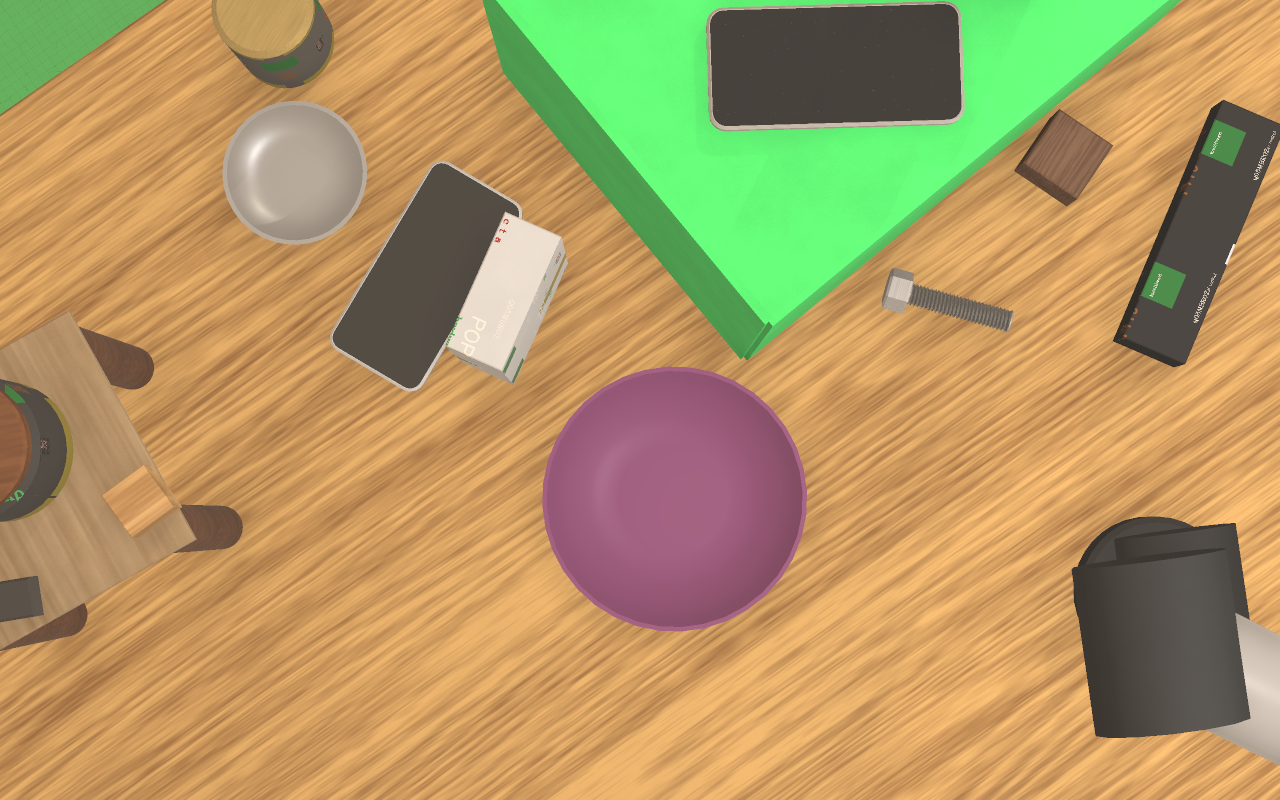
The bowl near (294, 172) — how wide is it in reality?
About 0.10 m

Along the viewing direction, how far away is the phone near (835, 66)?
About 1.43 m

